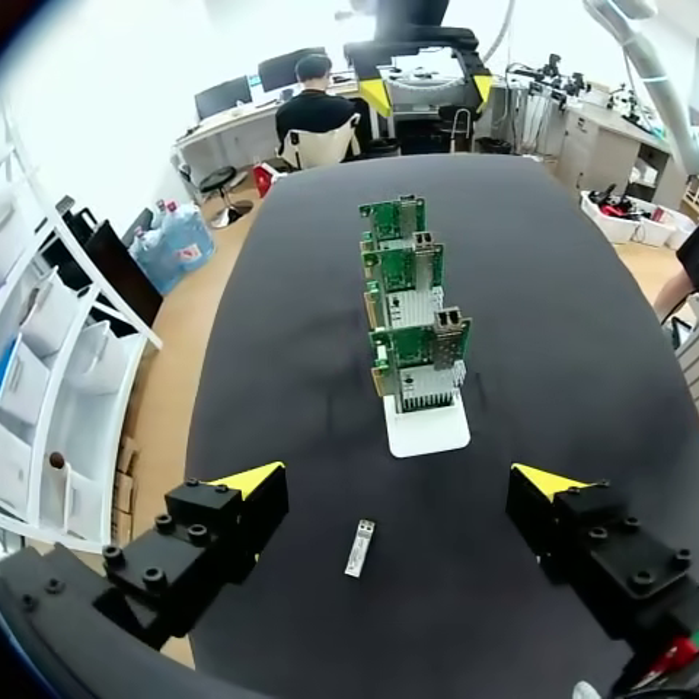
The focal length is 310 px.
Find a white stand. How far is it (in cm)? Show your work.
Location: (425, 425)
Endpoints: (386, 428), (465, 417)
Apparent span = √((465 − 386)² + (428 − 417)²) = 80 px
Real span ≈ 8.1 cm
Depth = focal length × real span ÷ apparent span = 310 × 8.1 ÷ 80 = 31.4 cm
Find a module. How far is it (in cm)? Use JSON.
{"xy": [360, 548], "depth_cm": 23.8}
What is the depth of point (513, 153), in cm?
217.8
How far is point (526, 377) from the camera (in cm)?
32.6
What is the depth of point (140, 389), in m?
1.222
